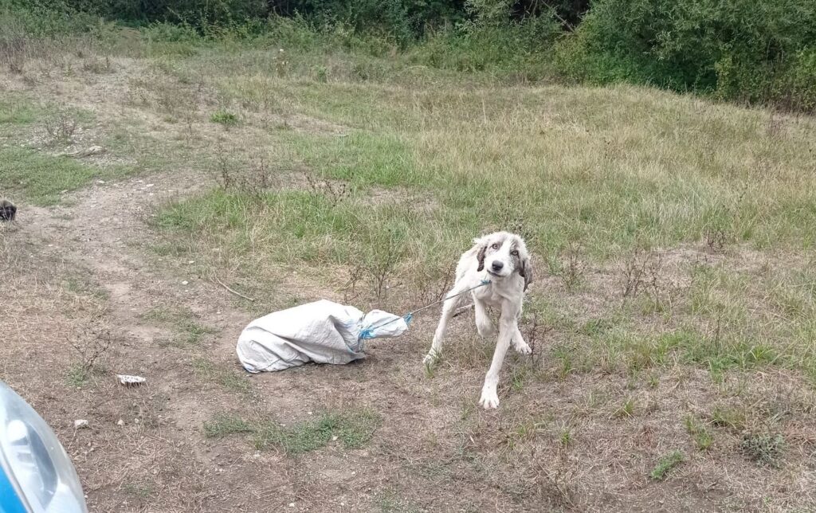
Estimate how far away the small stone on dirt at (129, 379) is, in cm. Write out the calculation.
Edge pixels: (117, 379), (146, 381)
Physical span ≈ 15.3 cm
Span in pixels = √((146 − 117)² + (381 − 379)²) = 29 px
Focal length ≈ 760 px
Distance from the camera = focal length × physical span ÷ span in pixels = 760 × 15.3 ÷ 29 = 401.0 cm
